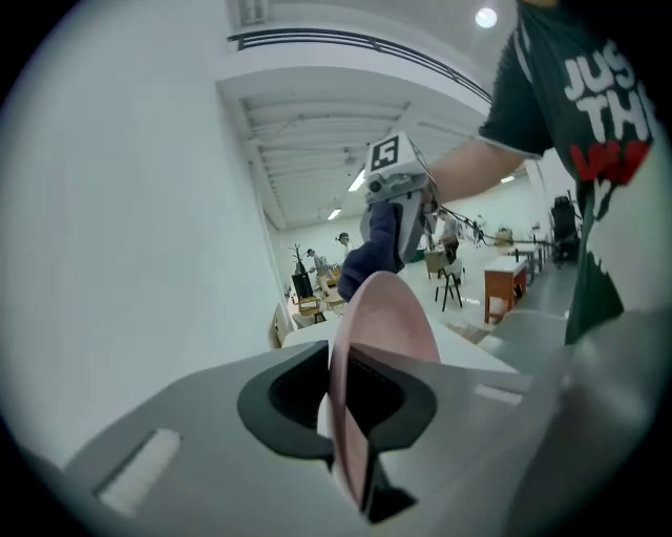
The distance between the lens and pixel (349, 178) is 3100 millimeters.
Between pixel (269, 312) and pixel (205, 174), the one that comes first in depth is pixel (205, 174).
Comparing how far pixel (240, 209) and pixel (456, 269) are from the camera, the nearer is pixel (240, 209).
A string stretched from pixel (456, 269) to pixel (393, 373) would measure 3831 millimeters.
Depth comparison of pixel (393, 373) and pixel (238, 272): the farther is pixel (238, 272).
